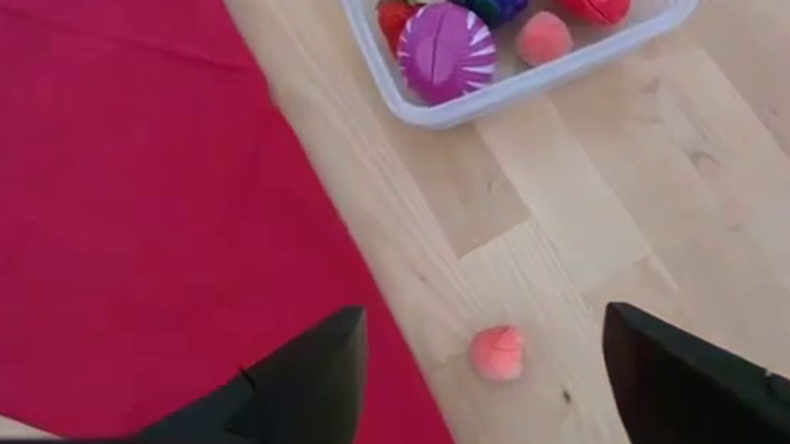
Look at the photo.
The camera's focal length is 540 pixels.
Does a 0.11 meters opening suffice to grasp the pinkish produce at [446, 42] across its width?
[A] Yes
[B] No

A

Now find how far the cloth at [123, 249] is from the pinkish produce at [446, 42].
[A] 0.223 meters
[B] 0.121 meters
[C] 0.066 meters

A

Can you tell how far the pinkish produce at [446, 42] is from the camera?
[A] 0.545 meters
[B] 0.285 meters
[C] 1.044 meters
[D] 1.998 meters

B

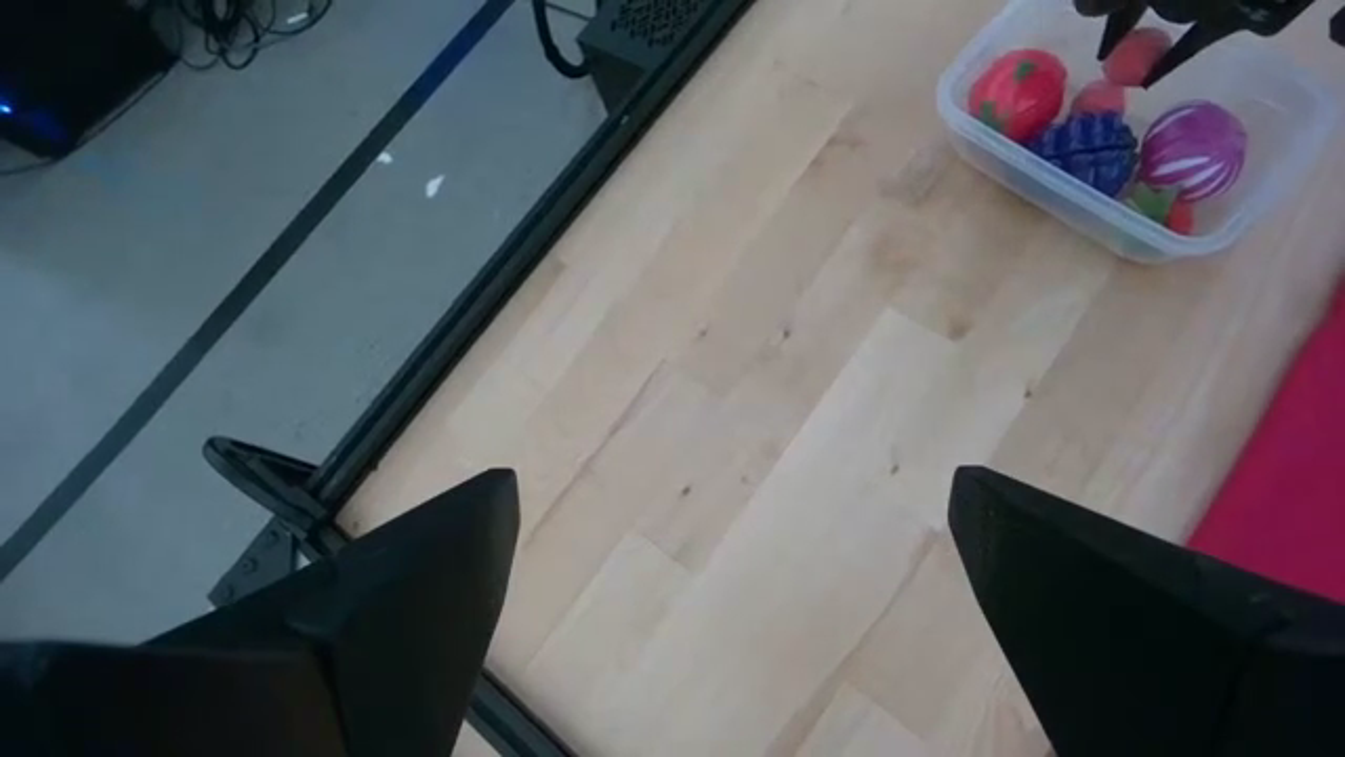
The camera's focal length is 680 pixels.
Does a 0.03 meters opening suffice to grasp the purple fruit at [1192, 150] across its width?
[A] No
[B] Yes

A

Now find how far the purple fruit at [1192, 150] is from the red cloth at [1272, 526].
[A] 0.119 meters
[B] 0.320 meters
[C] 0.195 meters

C

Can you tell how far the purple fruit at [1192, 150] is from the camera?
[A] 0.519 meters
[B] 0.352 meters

B

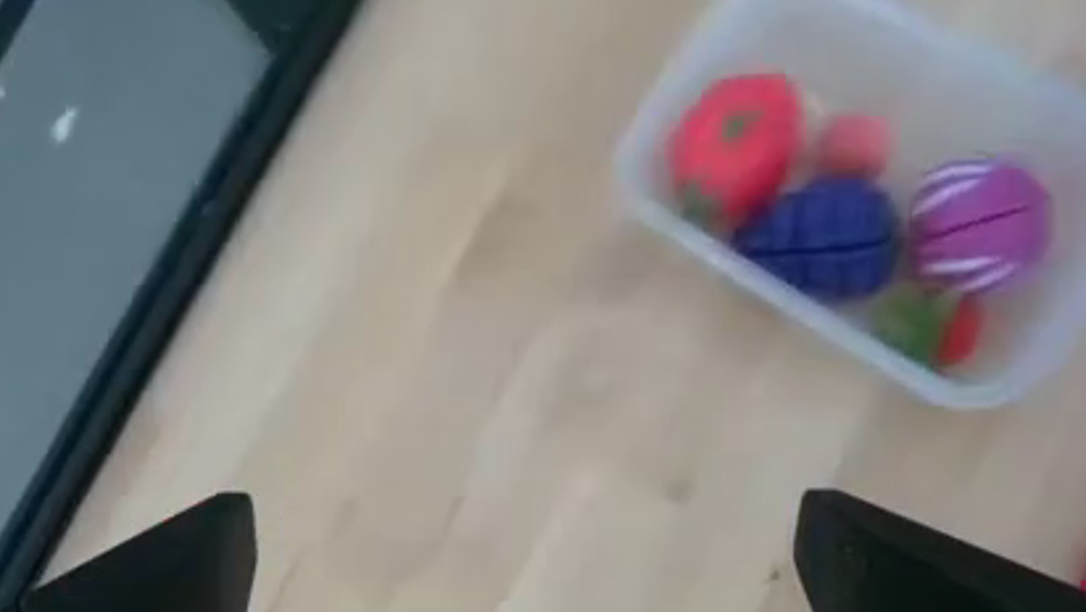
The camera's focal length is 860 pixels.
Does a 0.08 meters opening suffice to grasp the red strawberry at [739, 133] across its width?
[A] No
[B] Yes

B

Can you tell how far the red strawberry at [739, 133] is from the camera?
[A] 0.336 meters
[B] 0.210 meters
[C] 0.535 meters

A

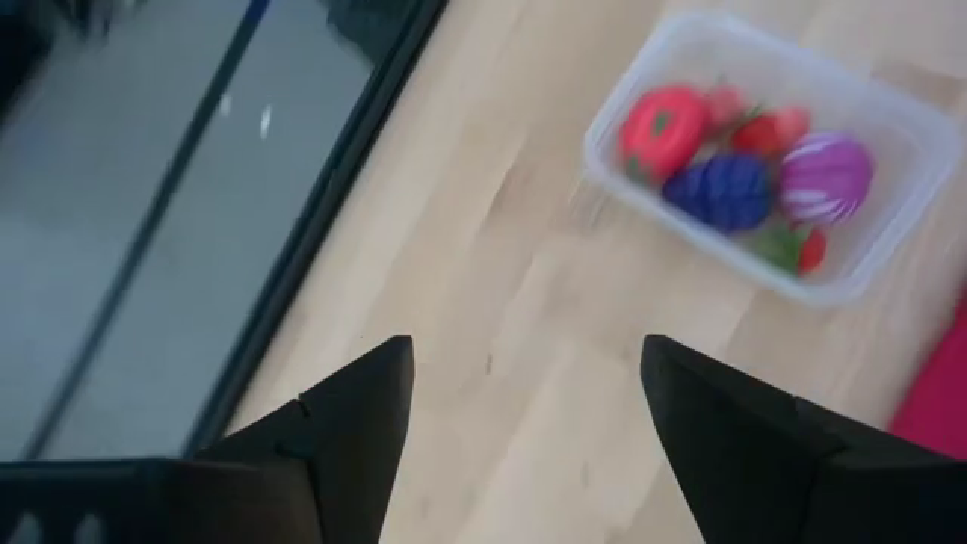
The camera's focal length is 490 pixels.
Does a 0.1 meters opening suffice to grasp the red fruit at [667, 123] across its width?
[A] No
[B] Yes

B

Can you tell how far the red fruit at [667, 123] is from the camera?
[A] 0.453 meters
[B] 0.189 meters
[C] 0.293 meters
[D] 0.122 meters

C

